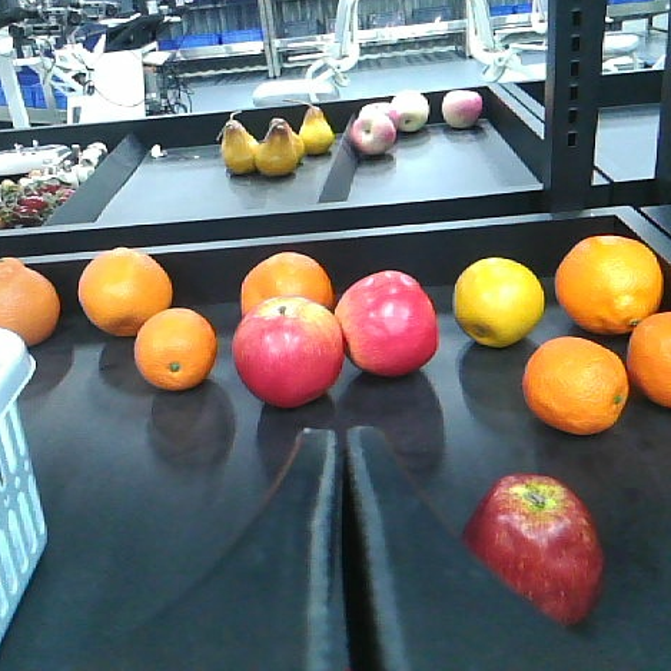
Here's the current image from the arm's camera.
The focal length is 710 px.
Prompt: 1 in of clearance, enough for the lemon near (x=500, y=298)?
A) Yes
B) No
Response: B)

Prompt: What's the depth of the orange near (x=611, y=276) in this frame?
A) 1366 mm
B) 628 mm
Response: B)

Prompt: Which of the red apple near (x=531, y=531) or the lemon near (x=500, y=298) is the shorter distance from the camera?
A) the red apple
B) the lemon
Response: A)

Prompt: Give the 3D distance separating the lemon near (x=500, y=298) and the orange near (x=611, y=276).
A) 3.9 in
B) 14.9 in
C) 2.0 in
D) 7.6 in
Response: A)

